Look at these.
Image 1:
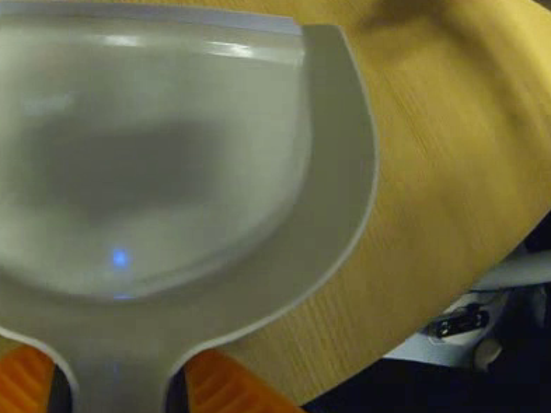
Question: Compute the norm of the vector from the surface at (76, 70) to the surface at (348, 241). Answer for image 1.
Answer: My estimate is 12.3 cm.

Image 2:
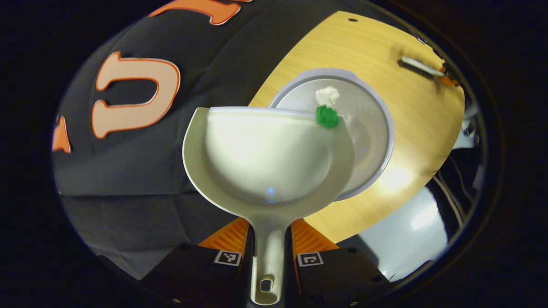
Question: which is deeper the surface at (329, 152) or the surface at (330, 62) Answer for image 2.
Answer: That's the surface at (330, 62).

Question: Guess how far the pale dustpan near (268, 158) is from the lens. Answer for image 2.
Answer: The depth is 16.7 cm.

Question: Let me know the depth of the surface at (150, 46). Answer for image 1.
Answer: Looks like 16.1 cm.

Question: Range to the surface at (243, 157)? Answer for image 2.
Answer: Maybe 16.6 cm.

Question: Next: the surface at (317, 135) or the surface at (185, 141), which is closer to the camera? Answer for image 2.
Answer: The surface at (185, 141) is closest.

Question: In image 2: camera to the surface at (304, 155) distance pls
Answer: Depth: 16.9 cm.

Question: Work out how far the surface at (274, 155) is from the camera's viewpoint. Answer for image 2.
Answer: Looks like 16.8 cm.

